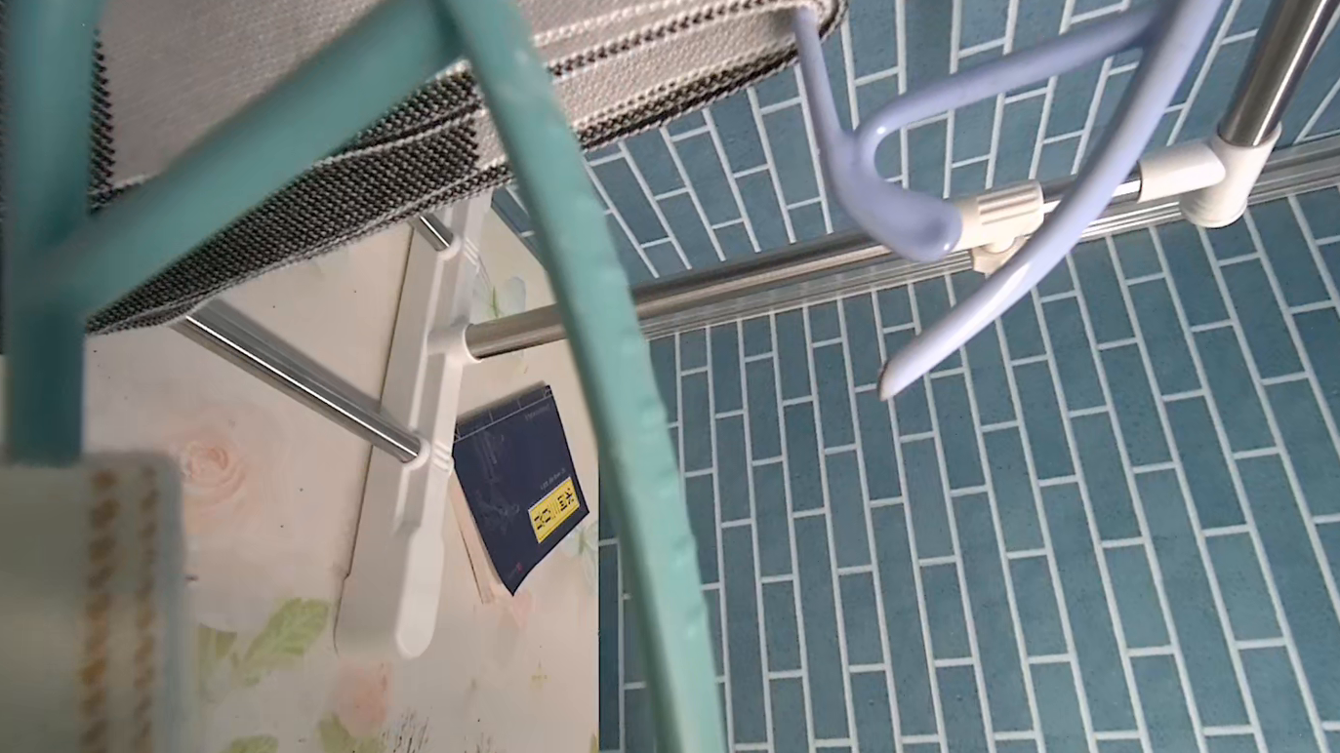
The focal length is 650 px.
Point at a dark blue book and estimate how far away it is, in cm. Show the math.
Position in the image: (512, 460)
Edges: (494, 405), (547, 553)
Size in pixels = √((547 - 494)² + (553 - 405)²) = 157 px
Real size ≈ 13.4 cm
Distance from the camera = focal length · real size / size in pixels = 650 · 13.4 / 157 = 55.5 cm
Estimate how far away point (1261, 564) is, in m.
0.56
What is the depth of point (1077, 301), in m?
0.67
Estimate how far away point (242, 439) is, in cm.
34.0
